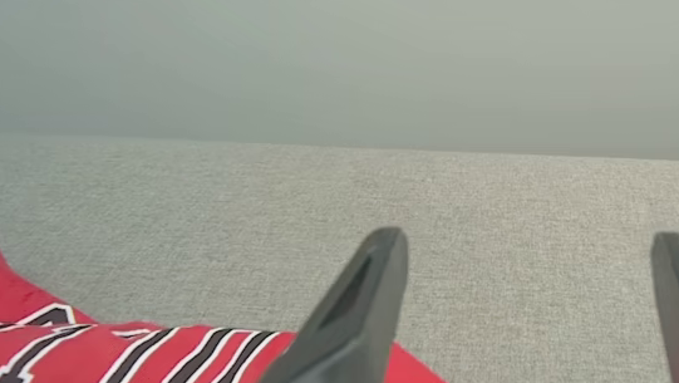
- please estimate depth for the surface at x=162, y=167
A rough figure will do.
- 0.45 m
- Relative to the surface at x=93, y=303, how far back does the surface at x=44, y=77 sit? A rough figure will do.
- 0.45 m
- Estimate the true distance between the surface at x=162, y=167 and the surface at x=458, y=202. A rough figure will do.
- 0.20 m
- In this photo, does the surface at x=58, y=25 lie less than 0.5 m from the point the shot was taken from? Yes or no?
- No
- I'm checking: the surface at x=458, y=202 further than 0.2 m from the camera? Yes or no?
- Yes
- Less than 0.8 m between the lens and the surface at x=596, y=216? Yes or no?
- Yes
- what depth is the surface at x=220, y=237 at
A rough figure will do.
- 0.37 m
